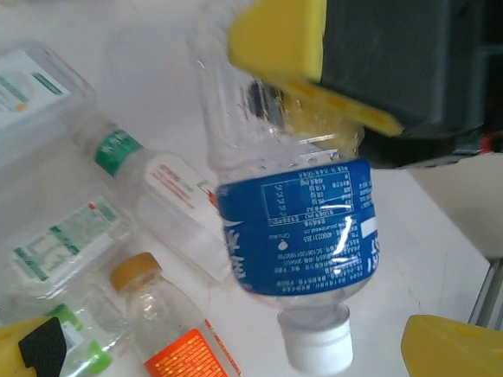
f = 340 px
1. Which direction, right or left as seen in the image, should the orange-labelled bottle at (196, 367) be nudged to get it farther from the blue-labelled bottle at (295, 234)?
left
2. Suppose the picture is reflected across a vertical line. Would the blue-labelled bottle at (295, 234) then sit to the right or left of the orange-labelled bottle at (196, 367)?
left
